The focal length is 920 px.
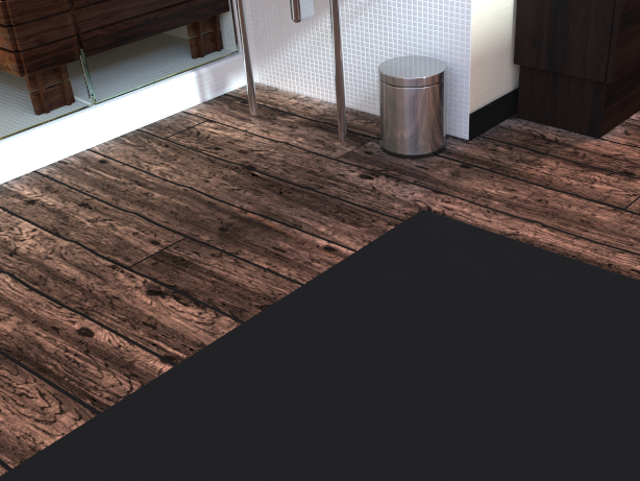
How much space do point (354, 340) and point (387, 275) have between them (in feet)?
0.36

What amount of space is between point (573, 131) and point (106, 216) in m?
1.55

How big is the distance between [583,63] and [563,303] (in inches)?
89.0

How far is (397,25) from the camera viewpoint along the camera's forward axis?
3.07 meters

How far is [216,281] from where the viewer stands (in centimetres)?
241

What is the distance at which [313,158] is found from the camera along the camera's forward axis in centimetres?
303

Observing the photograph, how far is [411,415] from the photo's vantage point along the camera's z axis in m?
0.74

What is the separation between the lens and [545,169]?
2.86 metres

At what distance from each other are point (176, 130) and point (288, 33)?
22.0 inches

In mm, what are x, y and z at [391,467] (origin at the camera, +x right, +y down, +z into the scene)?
(54, 170, 688)

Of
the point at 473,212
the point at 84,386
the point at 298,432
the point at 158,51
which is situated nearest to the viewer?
the point at 298,432

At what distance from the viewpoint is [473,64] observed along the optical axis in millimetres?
2954

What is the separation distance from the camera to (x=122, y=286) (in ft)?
7.92

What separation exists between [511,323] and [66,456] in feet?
1.30

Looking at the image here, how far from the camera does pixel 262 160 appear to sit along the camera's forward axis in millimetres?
3040

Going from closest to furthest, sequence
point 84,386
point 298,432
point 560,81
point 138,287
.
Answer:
point 298,432 → point 84,386 → point 138,287 → point 560,81

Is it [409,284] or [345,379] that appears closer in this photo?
[345,379]

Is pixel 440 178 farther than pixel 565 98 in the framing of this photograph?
No

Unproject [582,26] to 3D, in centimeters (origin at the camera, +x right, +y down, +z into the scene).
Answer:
(83, -67, 288)

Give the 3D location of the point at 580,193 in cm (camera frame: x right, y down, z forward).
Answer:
(77, -14, 271)

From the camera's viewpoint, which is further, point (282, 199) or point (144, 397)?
point (282, 199)

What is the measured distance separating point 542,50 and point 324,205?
0.93 m

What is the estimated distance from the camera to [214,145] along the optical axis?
316 cm
